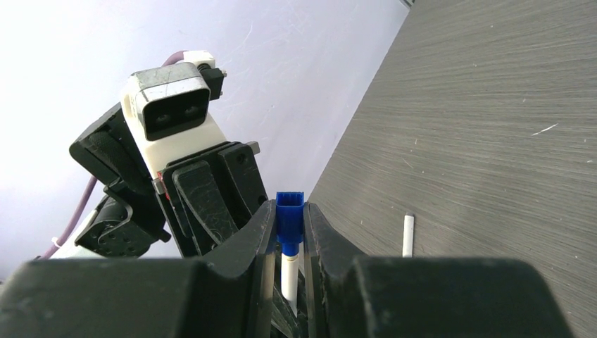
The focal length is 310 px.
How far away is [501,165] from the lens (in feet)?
1.20

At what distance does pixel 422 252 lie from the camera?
0.41 metres

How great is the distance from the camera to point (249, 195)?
0.674 ft

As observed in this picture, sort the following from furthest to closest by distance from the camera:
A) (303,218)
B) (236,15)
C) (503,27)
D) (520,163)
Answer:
(236,15)
(503,27)
(520,163)
(303,218)

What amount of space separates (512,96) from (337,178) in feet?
1.16

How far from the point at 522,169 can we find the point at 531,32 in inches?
8.34

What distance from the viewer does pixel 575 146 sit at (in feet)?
1.01

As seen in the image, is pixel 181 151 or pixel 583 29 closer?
pixel 181 151

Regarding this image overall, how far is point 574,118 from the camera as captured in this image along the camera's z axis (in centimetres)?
32.0

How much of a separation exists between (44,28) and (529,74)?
0.78 m

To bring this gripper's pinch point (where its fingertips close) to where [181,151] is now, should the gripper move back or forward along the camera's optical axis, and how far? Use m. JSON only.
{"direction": "forward", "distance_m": 0.059}

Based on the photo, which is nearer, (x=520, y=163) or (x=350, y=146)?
(x=520, y=163)

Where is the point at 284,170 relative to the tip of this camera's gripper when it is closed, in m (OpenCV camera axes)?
(-0.022, -0.025, 0.612)

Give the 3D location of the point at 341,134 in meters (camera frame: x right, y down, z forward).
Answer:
(0.122, -0.099, 0.793)

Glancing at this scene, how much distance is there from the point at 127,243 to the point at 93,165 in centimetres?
7.9

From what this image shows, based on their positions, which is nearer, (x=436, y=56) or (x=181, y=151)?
(x=181, y=151)

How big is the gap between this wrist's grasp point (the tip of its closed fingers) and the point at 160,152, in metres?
0.10

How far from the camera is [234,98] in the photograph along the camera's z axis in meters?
0.69

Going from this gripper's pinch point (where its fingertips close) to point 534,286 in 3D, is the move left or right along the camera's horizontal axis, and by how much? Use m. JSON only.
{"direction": "right", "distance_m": 0.029}

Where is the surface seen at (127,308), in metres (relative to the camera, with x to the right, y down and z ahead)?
(-0.017, 0.014, 0.031)

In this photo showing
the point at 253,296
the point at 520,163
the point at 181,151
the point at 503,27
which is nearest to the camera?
the point at 253,296

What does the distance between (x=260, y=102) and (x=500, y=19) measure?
1.552 ft

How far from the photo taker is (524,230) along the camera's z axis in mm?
314

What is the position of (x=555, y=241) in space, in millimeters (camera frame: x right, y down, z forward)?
(249, 66, 288)

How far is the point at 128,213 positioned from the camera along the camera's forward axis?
278 millimetres

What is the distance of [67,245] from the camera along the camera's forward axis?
30.1 cm

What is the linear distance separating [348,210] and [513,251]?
0.30 meters
